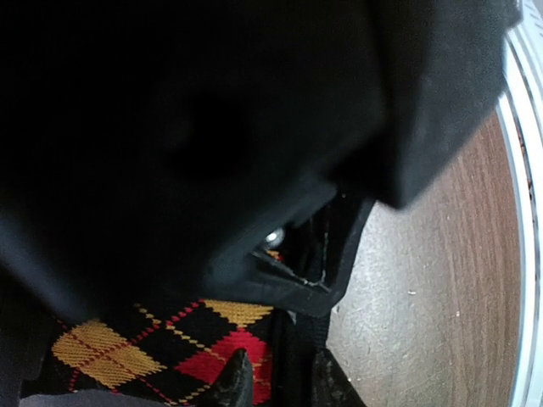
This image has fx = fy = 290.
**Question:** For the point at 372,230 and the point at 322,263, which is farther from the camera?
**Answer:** the point at 372,230

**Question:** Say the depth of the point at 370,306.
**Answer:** I'd say 11.6cm.

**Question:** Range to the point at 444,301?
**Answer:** I'd estimate 12.0cm.

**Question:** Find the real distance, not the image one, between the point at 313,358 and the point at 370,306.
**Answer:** About 3.4cm apart.

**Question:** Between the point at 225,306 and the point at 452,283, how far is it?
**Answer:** Roughly 10.8cm.

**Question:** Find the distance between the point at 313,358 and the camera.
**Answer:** 10.4cm, roughly.

